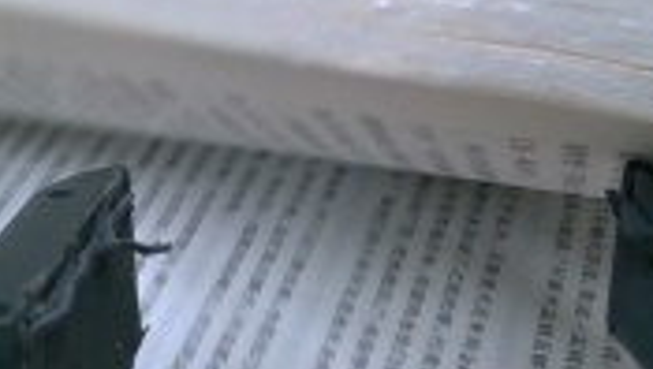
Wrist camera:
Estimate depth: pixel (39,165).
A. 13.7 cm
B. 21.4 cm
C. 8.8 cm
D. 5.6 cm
B.

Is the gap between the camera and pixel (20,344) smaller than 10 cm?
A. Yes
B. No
A.

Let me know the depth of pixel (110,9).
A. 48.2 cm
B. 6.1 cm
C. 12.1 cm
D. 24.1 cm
C.

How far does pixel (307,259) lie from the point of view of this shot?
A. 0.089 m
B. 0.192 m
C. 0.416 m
B.

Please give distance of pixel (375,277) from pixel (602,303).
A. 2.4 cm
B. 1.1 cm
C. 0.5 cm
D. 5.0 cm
D.

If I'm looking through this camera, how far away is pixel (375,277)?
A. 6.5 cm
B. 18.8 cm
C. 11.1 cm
B.

